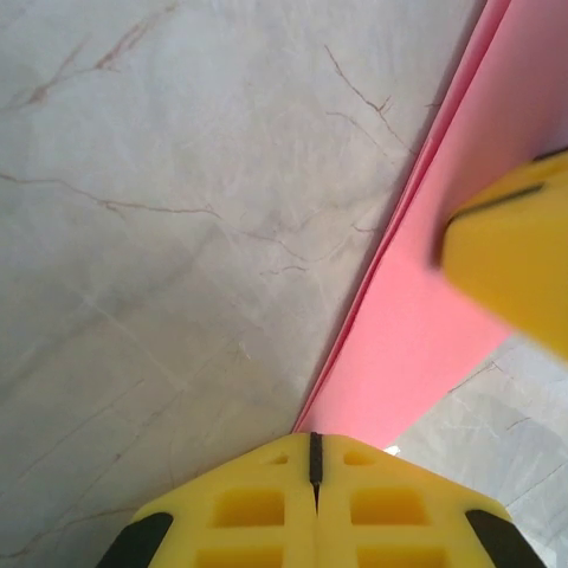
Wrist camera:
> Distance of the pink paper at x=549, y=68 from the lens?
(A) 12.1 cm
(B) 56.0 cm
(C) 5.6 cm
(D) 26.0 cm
(A)
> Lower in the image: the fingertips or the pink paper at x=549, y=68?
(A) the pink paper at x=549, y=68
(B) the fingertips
(B)
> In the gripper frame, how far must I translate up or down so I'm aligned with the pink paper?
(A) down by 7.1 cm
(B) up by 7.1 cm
(B)
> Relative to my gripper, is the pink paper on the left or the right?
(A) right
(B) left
(A)
